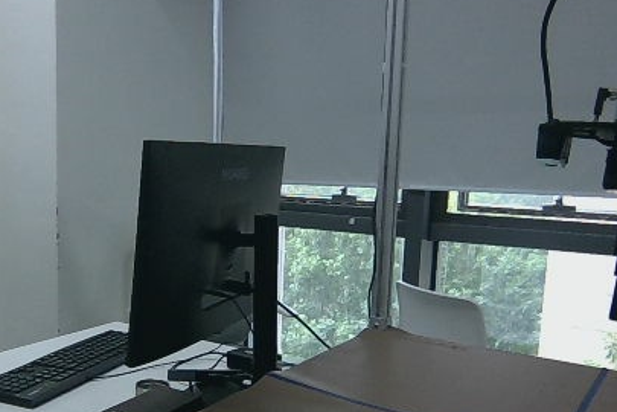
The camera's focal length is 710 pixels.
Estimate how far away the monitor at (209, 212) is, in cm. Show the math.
Real span ≈ 31.3 cm
Endpoints: (202, 338), (213, 144)
Span in pixels = √((213 − 202)² + (338 − 144)²) = 194 px
Distance from the camera = focal length × real span / span in pixels = 710 × 31.3 / 194 = 114.6 cm
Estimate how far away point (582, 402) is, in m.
0.986
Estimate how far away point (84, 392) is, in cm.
125.6
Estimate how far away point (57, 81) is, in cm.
222.8
